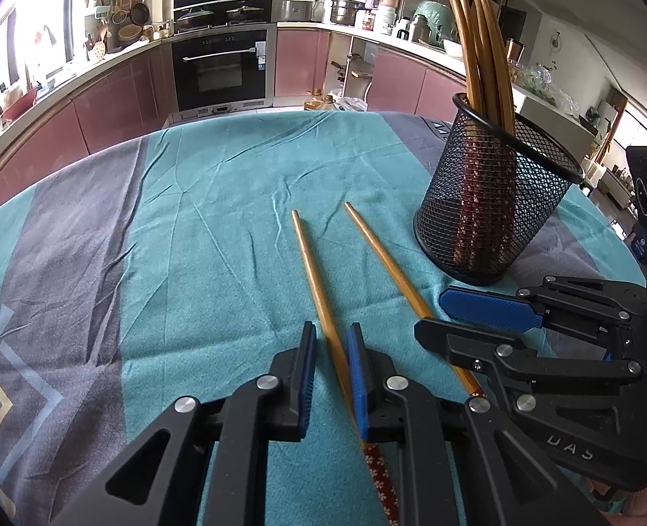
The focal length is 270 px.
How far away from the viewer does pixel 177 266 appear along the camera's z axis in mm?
144

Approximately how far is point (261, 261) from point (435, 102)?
896 millimetres

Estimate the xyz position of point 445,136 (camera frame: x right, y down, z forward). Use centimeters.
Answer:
(14.8, -15.5, 28.0)

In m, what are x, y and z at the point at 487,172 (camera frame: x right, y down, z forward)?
(0.081, -0.045, 0.111)

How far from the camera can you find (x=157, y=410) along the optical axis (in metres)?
0.09

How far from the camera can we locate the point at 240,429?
5.9 cm

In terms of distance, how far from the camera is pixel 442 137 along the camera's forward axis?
0.28m

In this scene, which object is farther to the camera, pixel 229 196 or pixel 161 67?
pixel 161 67

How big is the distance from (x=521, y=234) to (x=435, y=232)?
0.06 m

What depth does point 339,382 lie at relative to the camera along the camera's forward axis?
116mm

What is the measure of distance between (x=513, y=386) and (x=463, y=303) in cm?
6.7

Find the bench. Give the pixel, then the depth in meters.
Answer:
[197,226], 0.164 meters

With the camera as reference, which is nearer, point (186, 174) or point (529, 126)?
point (529, 126)

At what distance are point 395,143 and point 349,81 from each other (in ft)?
4.94

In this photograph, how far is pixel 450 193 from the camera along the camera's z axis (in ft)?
0.46

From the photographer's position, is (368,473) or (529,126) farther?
(529,126)

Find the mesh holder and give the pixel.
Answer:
(495,208)

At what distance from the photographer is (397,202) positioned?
198 millimetres

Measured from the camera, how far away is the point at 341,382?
114 millimetres
